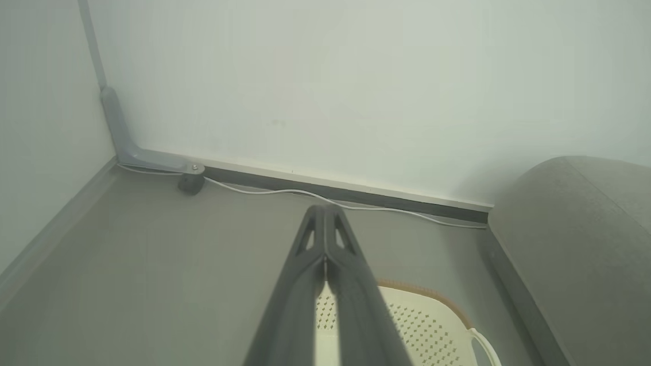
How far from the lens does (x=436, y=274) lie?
0.679 metres

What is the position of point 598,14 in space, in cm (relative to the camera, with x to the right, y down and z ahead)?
(53.8, -33.5, 51.5)

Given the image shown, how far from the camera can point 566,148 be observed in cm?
71.0

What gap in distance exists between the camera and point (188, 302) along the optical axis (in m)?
0.518

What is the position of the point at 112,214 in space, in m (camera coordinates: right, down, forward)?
(-0.493, 0.074, 0.642)

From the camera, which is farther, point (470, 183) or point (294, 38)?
point (470, 183)

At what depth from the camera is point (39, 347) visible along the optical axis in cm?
41.3

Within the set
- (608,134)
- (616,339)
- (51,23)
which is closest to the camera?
(616,339)

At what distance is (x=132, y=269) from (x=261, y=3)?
0.577 m

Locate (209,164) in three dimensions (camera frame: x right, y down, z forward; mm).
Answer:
(-310, -49, 757)

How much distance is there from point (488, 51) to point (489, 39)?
24 millimetres

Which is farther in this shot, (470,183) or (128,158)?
(470,183)

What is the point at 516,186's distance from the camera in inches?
25.14

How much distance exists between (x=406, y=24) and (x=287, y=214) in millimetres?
510

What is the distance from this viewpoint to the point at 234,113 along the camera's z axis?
67.7 cm

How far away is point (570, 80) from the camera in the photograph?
59.9 cm

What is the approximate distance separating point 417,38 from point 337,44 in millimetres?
161

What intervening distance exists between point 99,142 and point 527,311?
99.2 centimetres

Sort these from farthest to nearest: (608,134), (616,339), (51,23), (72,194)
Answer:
(608,134) > (72,194) > (51,23) > (616,339)

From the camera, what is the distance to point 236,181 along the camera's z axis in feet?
2.595

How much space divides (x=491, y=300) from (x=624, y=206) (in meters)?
0.341

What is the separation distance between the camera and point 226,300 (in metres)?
0.535

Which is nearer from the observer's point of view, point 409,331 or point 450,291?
point 409,331
